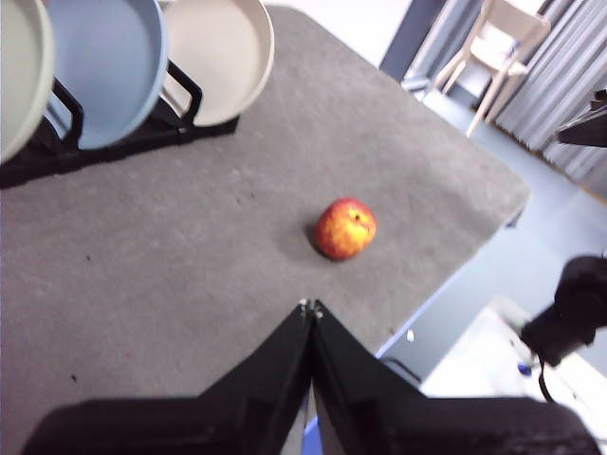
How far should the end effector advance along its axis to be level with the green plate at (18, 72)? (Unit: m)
It's 0.314m.
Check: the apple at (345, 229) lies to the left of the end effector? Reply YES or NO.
NO
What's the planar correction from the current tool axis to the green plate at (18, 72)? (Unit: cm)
You'd move 27.4cm to the left and 6.8cm up.
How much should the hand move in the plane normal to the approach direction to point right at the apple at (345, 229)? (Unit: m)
It's 0.042m to the right and 0.109m down.
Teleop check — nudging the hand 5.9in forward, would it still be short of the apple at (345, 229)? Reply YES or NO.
YES
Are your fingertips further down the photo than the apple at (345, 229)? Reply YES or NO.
YES.
